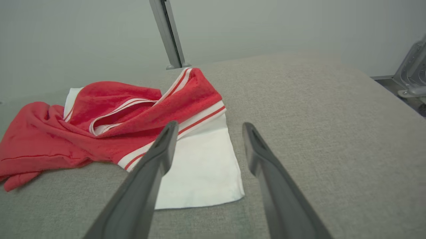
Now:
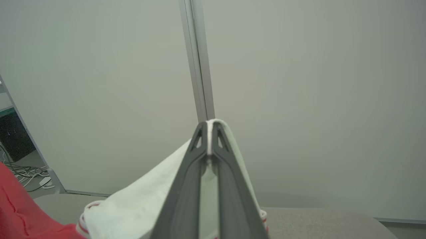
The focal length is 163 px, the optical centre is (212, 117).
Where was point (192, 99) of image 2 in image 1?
out of view
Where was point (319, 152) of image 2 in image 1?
[283, 17]
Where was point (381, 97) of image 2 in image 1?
out of view
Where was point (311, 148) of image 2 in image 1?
[275, 13]
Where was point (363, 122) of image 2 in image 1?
out of view
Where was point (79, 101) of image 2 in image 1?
out of view
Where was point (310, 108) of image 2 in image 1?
out of view
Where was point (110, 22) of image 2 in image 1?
out of view
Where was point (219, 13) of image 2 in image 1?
out of view
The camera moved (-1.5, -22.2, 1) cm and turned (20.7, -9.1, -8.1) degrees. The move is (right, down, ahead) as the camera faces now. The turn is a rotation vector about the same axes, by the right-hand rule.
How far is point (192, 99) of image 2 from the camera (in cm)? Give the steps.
Match in image 1: out of view, so can't triangulate
Depth ~ 60.7 cm
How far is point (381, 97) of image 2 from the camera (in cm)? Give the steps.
Match in image 1: out of view, so can't triangulate
Depth ~ 48.0 cm
